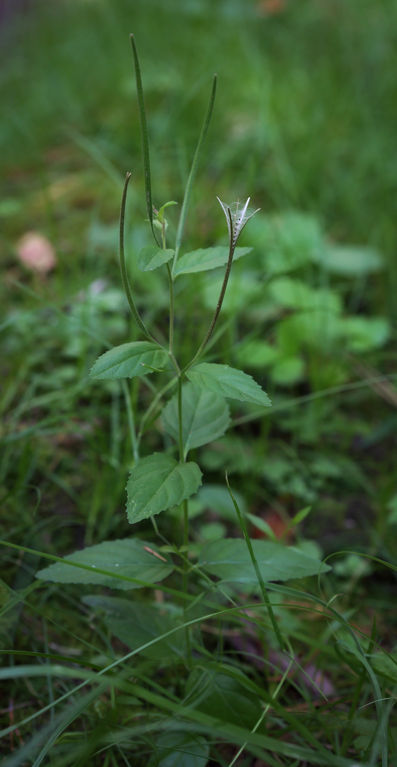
**From this vantage point, how far off is the broad green leaf in background @ column 113, row 561? Answer in m. No need to be exact. Return JSON.**
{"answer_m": 0.16}

**Verify: width of the broad green leaf in background @ column 113, row 561 > 0.024 m? Return JSON.**
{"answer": false}

**What's the physical length of the broad green leaf in background @ column 113, row 561? Answer in m. No need to be exact. Return JSON.**
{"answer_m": 0.04}

